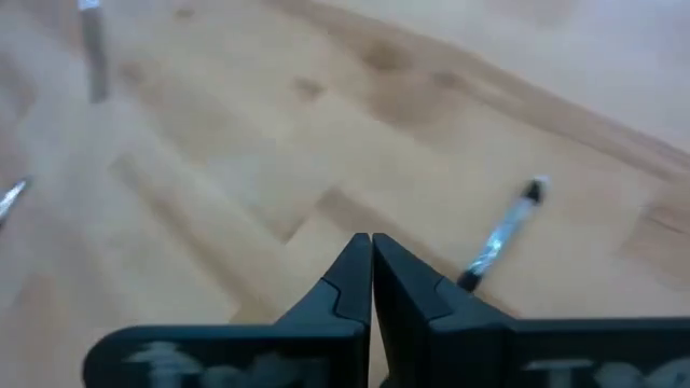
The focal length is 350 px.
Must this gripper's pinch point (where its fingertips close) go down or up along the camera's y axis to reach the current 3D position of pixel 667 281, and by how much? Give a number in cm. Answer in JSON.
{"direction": "down", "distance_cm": 1.9}

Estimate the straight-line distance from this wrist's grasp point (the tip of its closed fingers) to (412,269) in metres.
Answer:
0.030

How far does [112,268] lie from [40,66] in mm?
230

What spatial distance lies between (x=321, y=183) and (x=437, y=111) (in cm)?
7.6

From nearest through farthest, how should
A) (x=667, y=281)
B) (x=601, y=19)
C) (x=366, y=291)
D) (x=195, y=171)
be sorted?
1. (x=366, y=291)
2. (x=667, y=281)
3. (x=601, y=19)
4. (x=195, y=171)

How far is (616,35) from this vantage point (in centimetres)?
17.5

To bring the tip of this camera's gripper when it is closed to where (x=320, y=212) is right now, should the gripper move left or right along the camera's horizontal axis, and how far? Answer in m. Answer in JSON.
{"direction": "left", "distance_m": 0.023}

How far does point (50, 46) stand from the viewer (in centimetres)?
32.7

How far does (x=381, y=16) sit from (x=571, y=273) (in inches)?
7.06

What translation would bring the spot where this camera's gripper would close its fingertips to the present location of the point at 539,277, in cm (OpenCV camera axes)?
(7.8, 2.0, 4.8)

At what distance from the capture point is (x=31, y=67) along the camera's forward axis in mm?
327

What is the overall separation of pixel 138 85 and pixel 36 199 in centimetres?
12.1

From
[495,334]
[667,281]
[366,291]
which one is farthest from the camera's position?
[667,281]

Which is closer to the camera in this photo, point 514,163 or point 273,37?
point 514,163

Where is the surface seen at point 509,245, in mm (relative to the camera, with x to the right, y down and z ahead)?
(78, 25, 164)

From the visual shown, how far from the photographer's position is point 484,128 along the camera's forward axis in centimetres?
18.3

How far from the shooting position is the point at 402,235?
181mm

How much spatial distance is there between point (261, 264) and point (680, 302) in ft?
0.629

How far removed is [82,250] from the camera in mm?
246

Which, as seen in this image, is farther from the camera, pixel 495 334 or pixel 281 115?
pixel 281 115

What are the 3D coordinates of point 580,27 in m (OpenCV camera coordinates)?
(0.124, -0.086, 0.182)

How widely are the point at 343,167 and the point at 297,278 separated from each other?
6.7 centimetres

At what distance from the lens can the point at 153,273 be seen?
0.222 metres

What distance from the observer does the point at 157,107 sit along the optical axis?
0.856 feet

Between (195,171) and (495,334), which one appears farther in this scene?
(195,171)

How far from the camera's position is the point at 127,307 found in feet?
0.724

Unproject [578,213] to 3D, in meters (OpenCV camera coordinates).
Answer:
(0.108, 0.010, 0.159)
